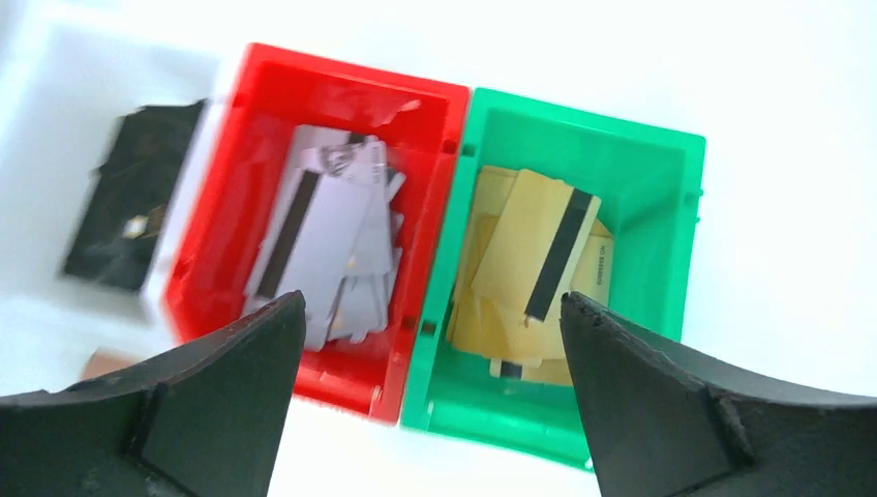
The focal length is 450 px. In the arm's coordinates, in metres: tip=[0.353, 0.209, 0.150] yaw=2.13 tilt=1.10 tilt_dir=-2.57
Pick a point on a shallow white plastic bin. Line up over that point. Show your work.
Shallow white plastic bin: at (95, 71)
Spot straight below the gripper: (435, 313)
Error right in the picture ≈ -0.203 m
Error up in the picture ≈ 0.145 m
Picture right, in the arm's axes = (cos(yaw), sin(yaw)) = (cos(2.13), sin(2.13)) = (-0.531, 0.848)
Picture up, in the arm's axes = (-sin(yaw), cos(yaw)) = (-0.848, -0.531)
Move = error right × picture right + error up × picture up = -0.203 × (-0.531, 0.848) + 0.145 × (-0.848, -0.531) = (-0.015, -0.249) m
New position = tip + move = (0.353, 0.209) + (-0.015, -0.249) = (0.338, -0.040) m
Distance to move = √((-0.015)² + (-0.249)²) = 0.249 m
Lined up before moving (within 0.02 m)? 0.249 ≥ 0.02, so no
